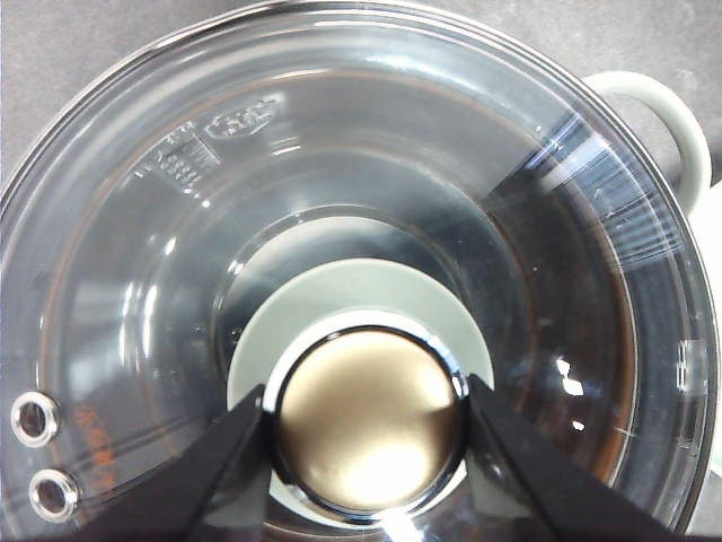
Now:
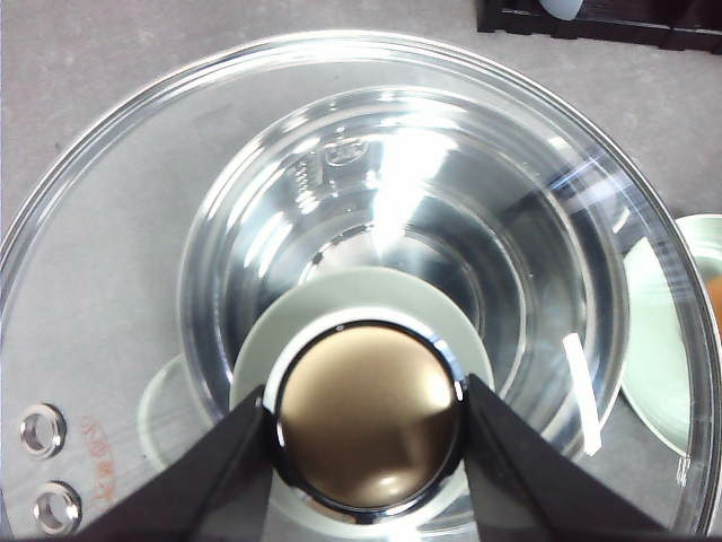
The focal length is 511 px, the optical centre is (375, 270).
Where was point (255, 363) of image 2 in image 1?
moved
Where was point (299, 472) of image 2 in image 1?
moved
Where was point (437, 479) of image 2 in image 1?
moved
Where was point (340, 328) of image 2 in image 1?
moved
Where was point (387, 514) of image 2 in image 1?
moved
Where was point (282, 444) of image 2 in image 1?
moved
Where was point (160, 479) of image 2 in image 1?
on the gripper
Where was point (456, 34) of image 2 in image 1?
out of view
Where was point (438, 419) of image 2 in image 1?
moved
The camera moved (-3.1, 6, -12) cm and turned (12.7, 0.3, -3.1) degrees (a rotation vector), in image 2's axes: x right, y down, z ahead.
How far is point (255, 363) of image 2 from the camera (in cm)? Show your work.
In image 1: it moved, so can't triangulate
Depth ≈ 12.8 cm
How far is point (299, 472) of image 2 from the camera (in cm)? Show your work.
In image 1: it moved, so can't triangulate
Depth ≈ 10.6 cm
